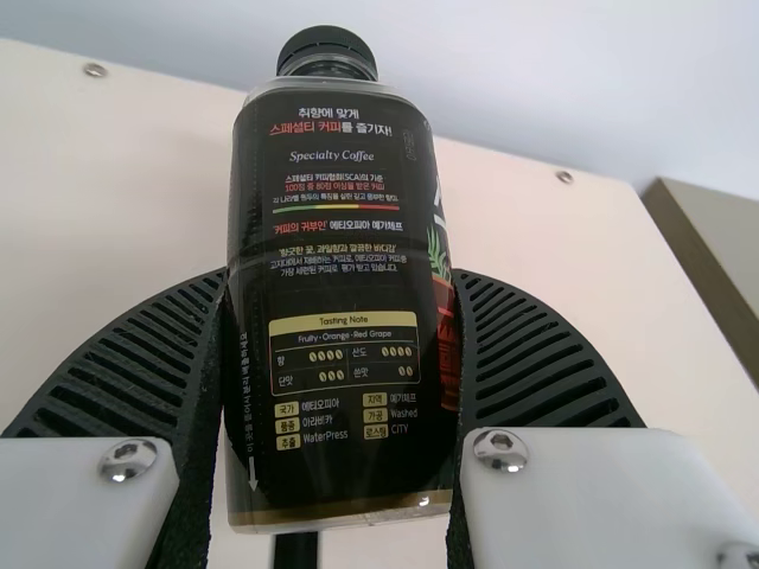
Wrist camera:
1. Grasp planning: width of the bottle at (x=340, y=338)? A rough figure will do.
Roughly 5 cm
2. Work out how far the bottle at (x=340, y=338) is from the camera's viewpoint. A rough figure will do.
Roughly 9 cm
